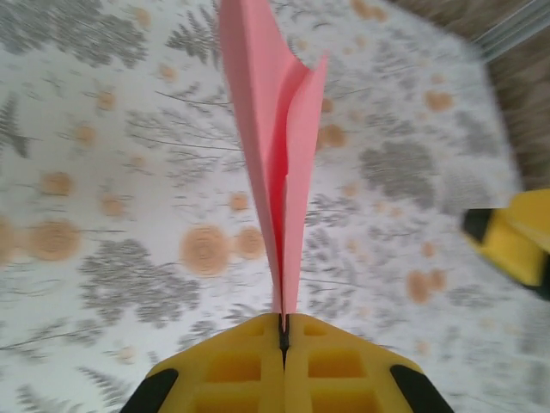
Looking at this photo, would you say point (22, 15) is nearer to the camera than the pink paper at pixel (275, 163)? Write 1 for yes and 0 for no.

0

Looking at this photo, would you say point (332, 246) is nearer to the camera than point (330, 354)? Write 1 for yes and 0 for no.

0

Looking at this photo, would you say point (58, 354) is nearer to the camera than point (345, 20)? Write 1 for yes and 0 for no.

1

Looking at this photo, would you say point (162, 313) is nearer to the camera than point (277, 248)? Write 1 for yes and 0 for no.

0

